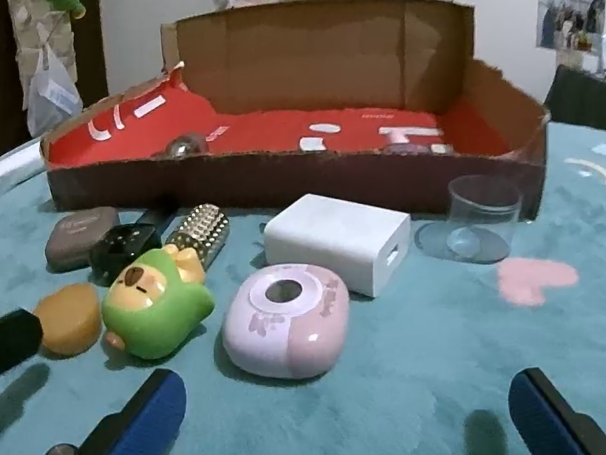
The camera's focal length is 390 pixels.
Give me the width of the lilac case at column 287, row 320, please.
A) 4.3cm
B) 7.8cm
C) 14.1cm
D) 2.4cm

A)

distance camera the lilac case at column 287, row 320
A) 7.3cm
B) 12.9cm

B)

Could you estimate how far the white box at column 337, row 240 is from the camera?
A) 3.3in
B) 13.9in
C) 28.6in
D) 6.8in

D)

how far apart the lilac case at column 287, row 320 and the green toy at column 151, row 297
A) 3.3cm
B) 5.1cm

B)

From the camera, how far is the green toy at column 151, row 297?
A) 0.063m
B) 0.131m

B)

